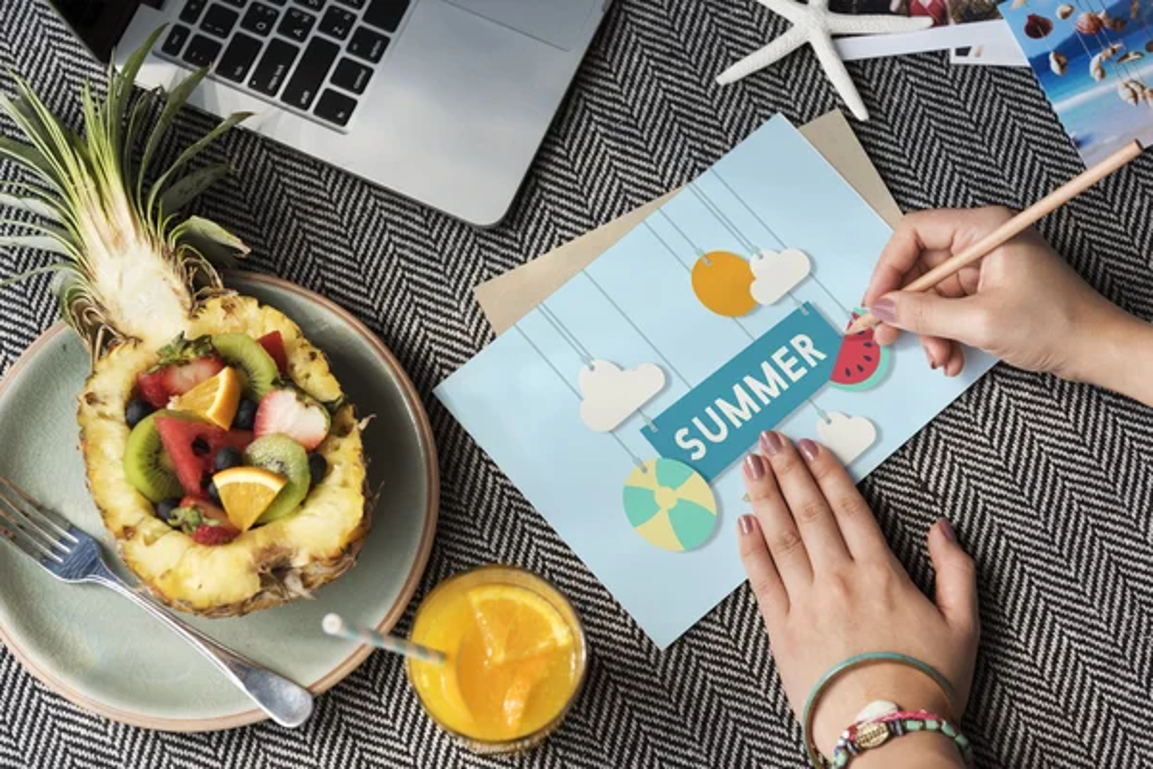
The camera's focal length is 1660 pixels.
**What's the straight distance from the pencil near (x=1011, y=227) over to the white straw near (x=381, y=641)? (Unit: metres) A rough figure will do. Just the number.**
0.32

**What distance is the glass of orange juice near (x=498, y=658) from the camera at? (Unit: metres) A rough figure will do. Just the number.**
0.71

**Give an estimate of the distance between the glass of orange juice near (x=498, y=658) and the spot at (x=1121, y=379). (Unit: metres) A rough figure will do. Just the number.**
0.31

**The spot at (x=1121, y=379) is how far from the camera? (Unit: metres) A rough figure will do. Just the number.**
0.76

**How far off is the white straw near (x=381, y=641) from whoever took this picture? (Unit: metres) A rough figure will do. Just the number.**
0.68

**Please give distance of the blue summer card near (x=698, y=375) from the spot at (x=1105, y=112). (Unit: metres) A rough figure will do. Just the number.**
0.23

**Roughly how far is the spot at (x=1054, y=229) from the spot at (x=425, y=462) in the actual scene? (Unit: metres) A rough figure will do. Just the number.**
0.32

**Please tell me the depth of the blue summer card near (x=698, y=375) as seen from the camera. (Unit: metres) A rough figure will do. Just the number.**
0.77

